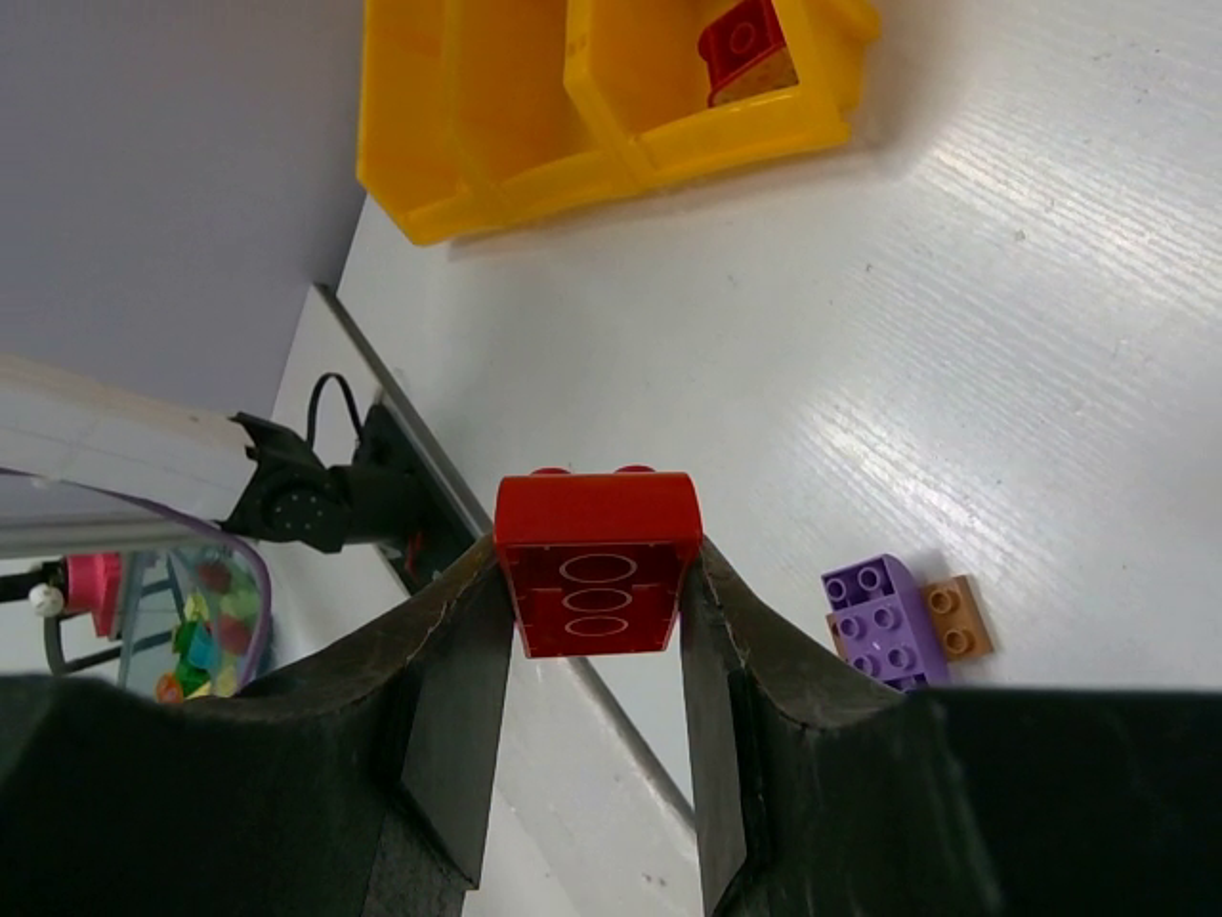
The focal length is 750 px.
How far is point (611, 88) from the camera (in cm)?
36.3
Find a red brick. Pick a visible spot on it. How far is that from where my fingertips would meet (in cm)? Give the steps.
Where the fingertips would meet: at (598, 548), depth ≈ 14.9 cm
Red brick: at (596, 545), depth ≈ 12.4 cm
Forward = object depth - fingertip depth = 12.4 - 14.9 = -2.5 cm
Right of the fingertips ≈ 0.1 cm
Down from the fingertips ≈ -0.3 cm
Straight-line distance = √(forward² + right² + down²) = √((-2.5)² + 0.1² + (-0.3)²) = 2.5 cm
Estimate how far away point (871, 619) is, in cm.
30.1
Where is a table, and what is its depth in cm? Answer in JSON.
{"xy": [1070, 344], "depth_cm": 27.7}
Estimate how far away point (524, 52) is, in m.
0.47
